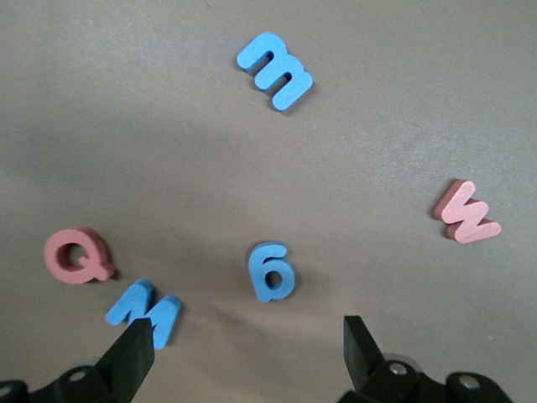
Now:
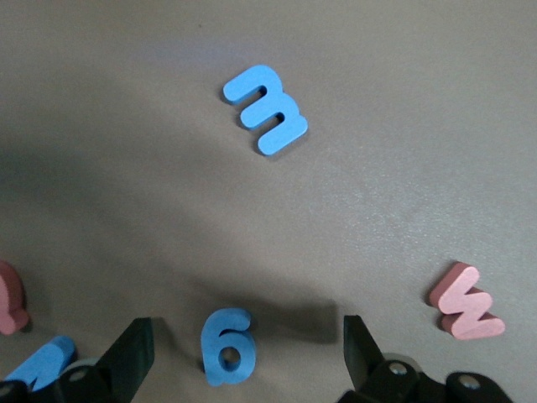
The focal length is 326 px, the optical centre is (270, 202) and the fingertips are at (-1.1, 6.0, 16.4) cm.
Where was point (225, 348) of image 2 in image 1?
[268, 273]
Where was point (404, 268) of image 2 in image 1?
[409, 190]
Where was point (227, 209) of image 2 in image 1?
[255, 161]
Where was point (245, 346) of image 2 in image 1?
[284, 269]
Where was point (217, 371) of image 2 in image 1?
[265, 291]
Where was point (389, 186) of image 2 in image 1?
[390, 122]
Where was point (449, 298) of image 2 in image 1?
[450, 210]
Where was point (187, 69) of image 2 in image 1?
[203, 46]
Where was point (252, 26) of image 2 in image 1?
out of view
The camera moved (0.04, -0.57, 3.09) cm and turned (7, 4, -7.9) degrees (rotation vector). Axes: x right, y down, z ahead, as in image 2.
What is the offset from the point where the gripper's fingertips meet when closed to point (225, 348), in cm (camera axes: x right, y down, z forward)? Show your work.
Same point in image 1: (268, 273)
Lens distortion: small
With the camera's turn undone = (268, 273) rotated by (-7, -4, 7.9) degrees = (232, 314)
Parallax in y = 314 - 348 = -34 px
Pixels from centre = 314 - 202 = 112 px
Depth = (focal length * move down - pixels from centre * move ahead) / parallax = (326 * (-0.57) - 112 * 3.09) / (-34) = (-185.82 - 346.08) / (-34) = -531.9 / (-34) = 15.6 cm
Right of the camera = (x - centre x) * depth / focal length = (225 - 270) * 15.6 / 326 = -2.2 cm
Down from the camera = (y - centre y) * depth / focal length = (348 - 202) * 15.6 / 326 = 7.0 cm
Offset = (right, down, depth) - fingertips = (-2.2, 7.0, 15.6) - (-1.1, 6.0, 16.4) = (-1.1, 1.0, -0.8) cm
Would closing now pinch that exact spot? yes
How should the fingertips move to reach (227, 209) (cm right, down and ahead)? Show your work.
Same point in image 1: (255, 161)
Lens distortion: small
With the camera's turn undone = (255, 161) rotated by (-7, -4, 7.9) degrees = (235, 198)
Parallax in y = 198 - 209 = -11 px
Pixels from centre = 198 - 202 = -4 px
Depth = (focal length * move down - pixels from centre * move ahead) / parallax = (326 * (-0.57) - (-4) * 3.09) / (-11) = (-185.82 - (-12.36)) / (-11) = -173.46 / (-11) = 15.8 cm
Right of the camera = (x - centre x) * depth / focal length = (227 - 270) * 15.8 / 326 = -2.1 cm
Down from the camera = (y - centre y) * depth / focal length = (209 - 202) * 15.8 / 326 = 0.3 cm
Offset = (right, down, depth) - fingertips = (-2.1, 0.3, 15.8) - (-1.1, 6.0, 16.4) = (-1.0, -5.7, -0.6) cm
Would closing now pinch that exact spot? no
